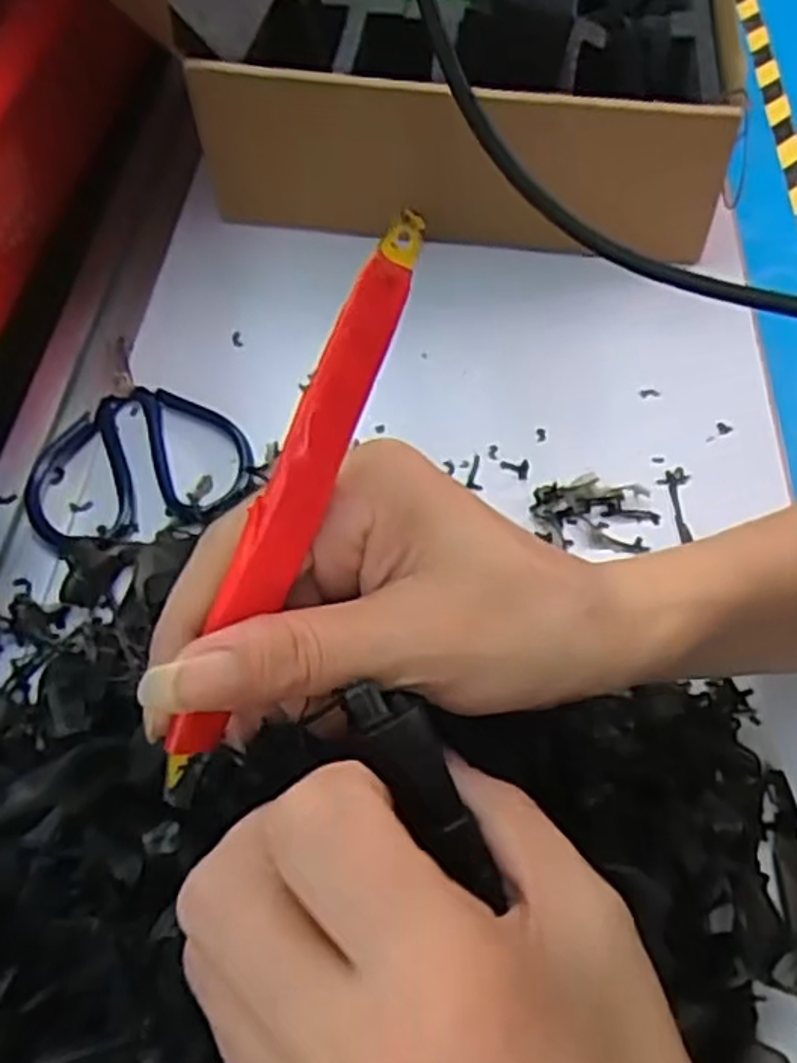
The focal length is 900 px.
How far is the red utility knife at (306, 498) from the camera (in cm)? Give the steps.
Opposite edges: (411, 213), (169, 790)
True size across the view ≈ 13.3 cm
Apparent size = √((411 - 169)² + (790 - 213)²) = 626 px
Distance from the camera = focal length × true size / apparent size = 900 × 13.3 / 626 = 19.1 cm
